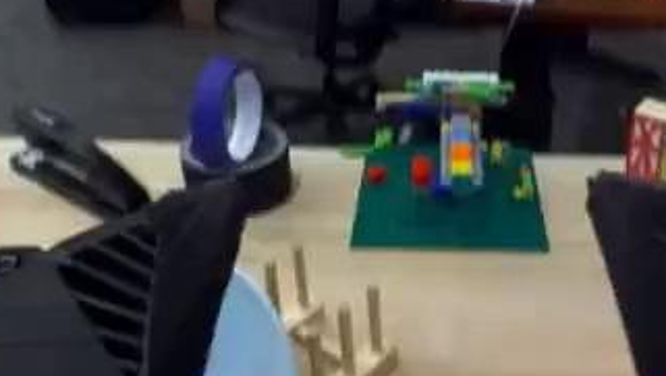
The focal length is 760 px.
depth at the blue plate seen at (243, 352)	43.1 cm.
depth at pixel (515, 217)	63.4 cm.
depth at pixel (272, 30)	214.9 cm.
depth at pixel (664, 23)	131.9 cm.
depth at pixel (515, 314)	54.3 cm.
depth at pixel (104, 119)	274.0 cm.
